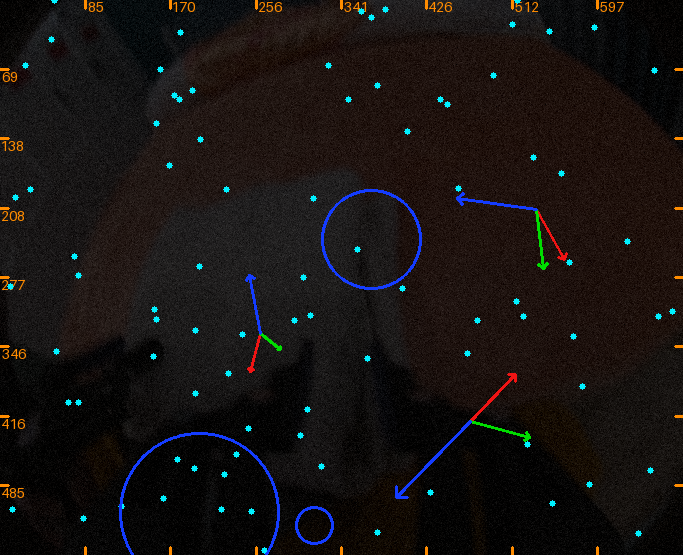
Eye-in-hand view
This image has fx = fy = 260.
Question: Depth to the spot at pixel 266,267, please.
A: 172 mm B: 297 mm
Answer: A: 172 mm

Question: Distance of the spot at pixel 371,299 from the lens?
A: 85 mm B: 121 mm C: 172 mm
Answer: C: 172 mm

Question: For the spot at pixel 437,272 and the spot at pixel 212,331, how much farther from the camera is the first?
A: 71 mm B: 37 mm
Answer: B: 37 mm

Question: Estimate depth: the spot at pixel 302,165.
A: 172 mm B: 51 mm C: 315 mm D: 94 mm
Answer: C: 315 mm

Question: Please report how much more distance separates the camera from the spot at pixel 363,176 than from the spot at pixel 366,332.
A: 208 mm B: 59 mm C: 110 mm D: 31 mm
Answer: C: 110 mm

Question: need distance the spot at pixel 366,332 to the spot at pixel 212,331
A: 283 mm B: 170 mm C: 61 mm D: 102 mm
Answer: D: 102 mm

